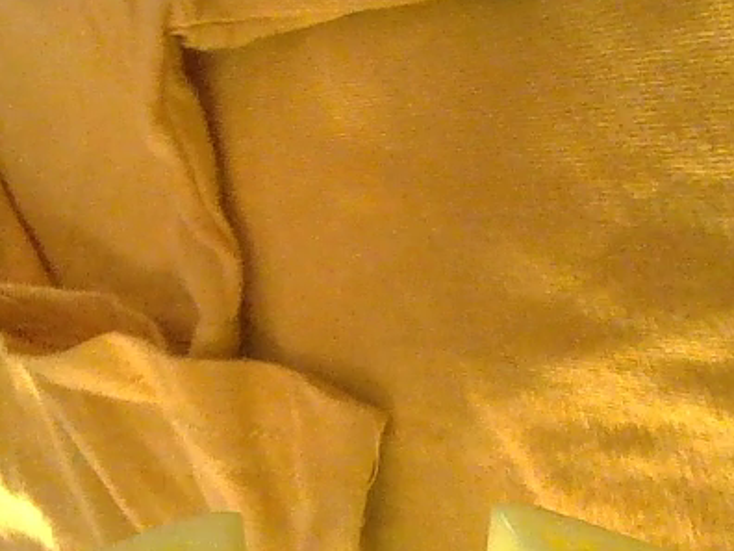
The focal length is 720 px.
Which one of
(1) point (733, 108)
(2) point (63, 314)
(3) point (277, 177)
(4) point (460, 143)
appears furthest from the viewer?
(2) point (63, 314)

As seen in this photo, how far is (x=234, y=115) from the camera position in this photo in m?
0.131

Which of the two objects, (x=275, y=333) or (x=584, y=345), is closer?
(x=584, y=345)

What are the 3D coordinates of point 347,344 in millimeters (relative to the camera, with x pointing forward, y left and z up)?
(124, 3, -12)

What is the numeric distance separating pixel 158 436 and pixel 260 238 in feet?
0.180

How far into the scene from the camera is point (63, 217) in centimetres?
17.1

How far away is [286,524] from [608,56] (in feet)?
0.318

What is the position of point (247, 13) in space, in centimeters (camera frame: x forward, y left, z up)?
(11.8, 2.0, 4.3)

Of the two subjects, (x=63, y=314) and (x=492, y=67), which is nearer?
(x=492, y=67)

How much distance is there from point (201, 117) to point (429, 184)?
0.050 meters

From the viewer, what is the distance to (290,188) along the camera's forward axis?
126 mm

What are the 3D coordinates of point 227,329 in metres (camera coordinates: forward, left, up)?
(0.136, 0.026, -0.010)

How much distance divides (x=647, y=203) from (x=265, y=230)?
0.227ft

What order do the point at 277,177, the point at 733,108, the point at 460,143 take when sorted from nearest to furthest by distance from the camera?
the point at 733,108
the point at 460,143
the point at 277,177

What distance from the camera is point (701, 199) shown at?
3.24 inches

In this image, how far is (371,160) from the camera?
112 millimetres

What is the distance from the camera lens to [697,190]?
8.2 centimetres

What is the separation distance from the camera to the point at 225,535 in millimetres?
84

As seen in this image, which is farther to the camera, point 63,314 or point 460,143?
point 63,314

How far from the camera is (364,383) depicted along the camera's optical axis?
123 millimetres

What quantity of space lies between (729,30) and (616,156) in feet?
0.060

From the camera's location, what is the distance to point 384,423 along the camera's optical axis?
0.393 feet
